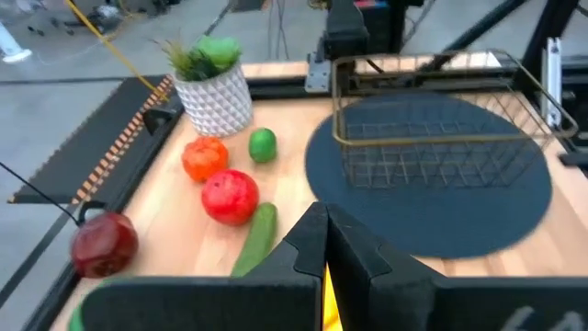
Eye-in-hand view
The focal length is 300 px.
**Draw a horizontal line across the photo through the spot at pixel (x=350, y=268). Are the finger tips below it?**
no

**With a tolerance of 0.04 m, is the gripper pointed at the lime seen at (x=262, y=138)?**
no

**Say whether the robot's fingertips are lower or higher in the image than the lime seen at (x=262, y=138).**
lower

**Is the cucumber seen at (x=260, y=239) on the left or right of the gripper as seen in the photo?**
left

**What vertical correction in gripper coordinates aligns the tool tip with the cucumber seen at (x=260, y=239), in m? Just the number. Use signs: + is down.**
0.163

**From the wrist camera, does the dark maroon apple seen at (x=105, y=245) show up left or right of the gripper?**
left

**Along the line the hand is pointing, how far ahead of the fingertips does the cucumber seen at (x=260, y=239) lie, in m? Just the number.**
0.235

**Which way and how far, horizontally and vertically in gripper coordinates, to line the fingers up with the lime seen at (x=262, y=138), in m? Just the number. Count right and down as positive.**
(-0.070, 0.071)

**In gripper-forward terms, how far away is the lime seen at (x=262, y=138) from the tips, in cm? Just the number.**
40.3

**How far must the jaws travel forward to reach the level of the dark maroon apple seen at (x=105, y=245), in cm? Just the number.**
22.1

